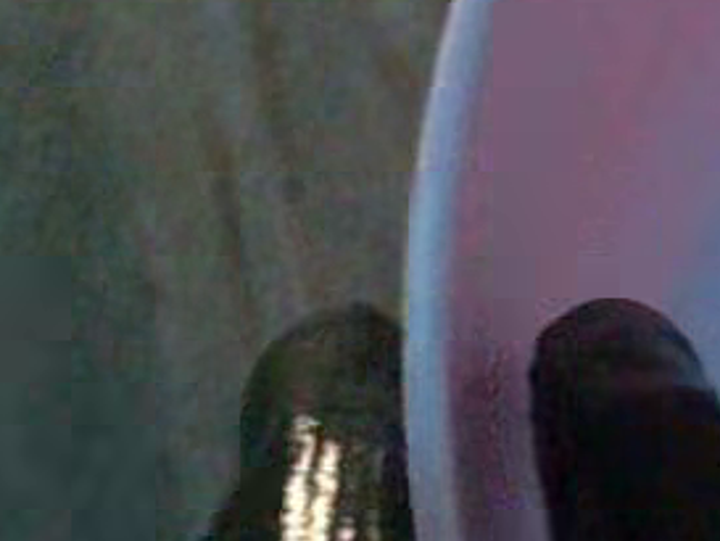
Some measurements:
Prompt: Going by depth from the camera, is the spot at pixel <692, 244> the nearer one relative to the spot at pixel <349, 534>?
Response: no

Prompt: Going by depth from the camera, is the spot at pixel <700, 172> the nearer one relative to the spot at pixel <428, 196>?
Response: no

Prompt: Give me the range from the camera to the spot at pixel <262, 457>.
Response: approx. 7.1 cm

